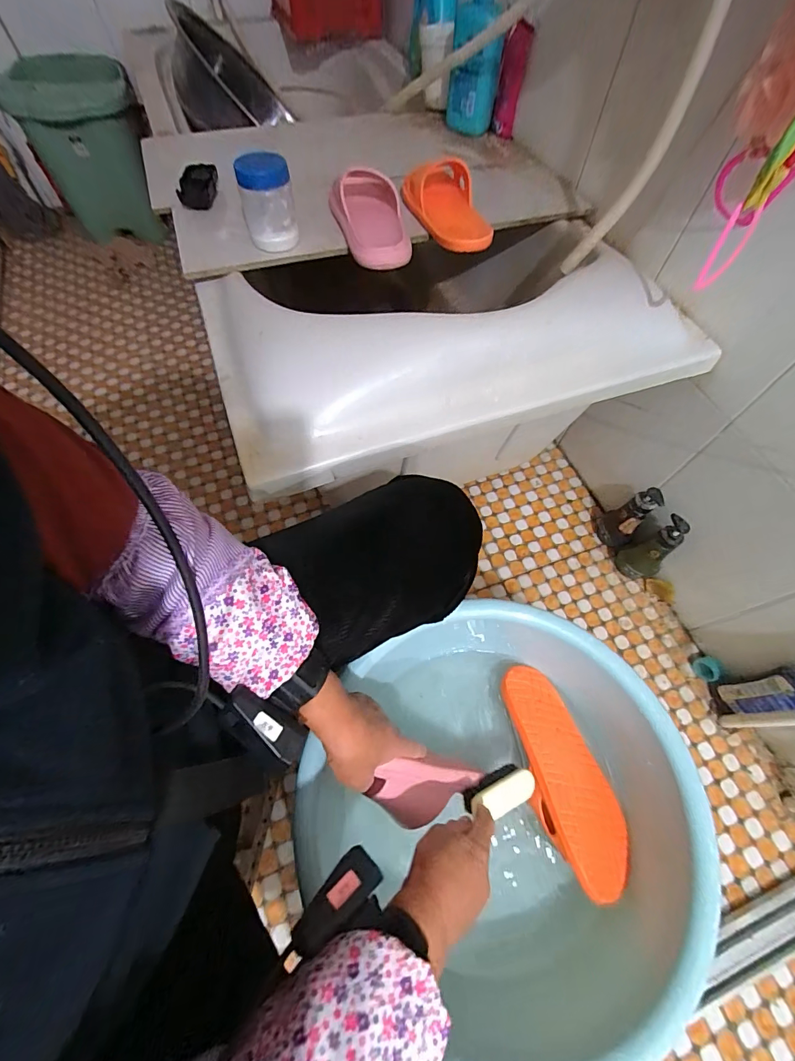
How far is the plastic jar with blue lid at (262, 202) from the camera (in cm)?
62.3
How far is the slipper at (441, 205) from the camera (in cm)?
69.3
